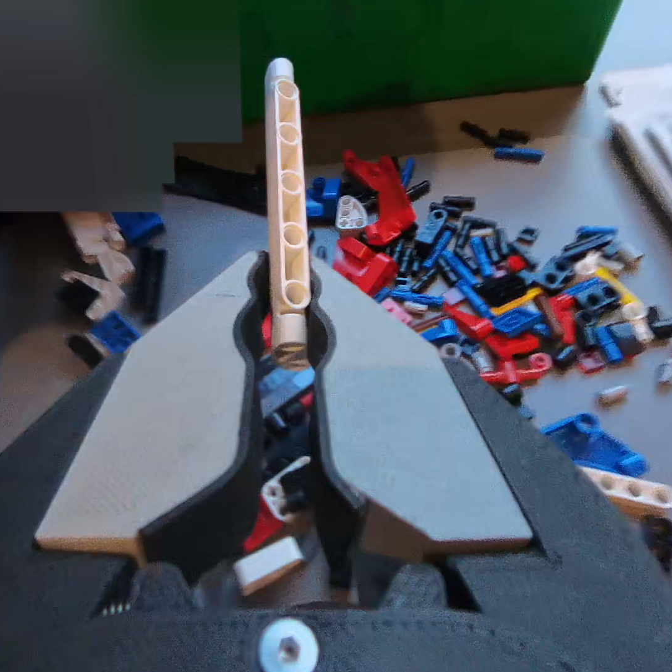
Depth-wise, the spot at (274, 509) exceeds the white beam located at (287, 189) by 2.6 in.
Depth-wise, the spot at (609, 243) exceeds the spot at (341, 466) by 6.2 in.
The white beam located at (287, 189) and the spot at (609, 243) sit about 6.7 in from each other.
In the real scene, the spot at (429, 384) and the spot at (341, 466) are separated by 1.0 in, point to point.
Comparing the spot at (429, 384) with the spot at (623, 589), the object at greater depth is the spot at (429, 384).
The estimated distance from the spot at (274, 509) to the spot at (623, 589) is 5.6 in.
